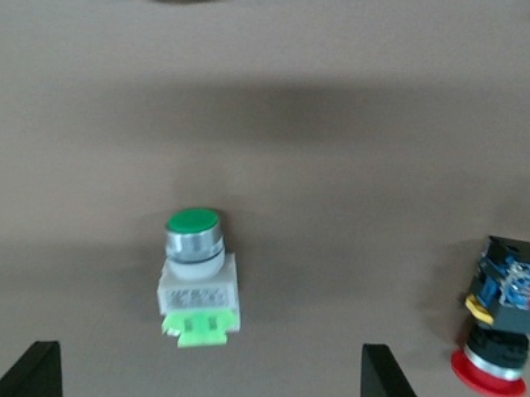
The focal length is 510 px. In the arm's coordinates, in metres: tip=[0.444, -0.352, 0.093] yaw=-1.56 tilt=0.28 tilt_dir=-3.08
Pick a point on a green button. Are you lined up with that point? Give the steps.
Green button: at (192, 221)
Going straight down, the gripper lands at: (219, 231)
Gap right in the image ≈ -0.013 m
Gap up in the image ≈ 0.003 m
Image right, in the arm's axes = (cos(yaw), sin(yaw)) = (cos(-1.56), sin(-1.56)) = (0.011, -1.000)
Image up, in the arm's axes = (-sin(yaw), cos(yaw)) = (1.000, 0.011)
Move = gap right * image right + gap up * image up = -0.013 * (0.011, -1.000) + 0.003 * (1.000, 0.011) = (0.003, 0.013) m
Target = tip + move = (0.444, -0.352) + (0.003, 0.013) = (0.447, -0.339) m
Length of the move = sqrt(0.003^2 + 0.013^2) = 0.013 m
Lined up (within 0.02 m)? 0.013 < 0.02, so yes
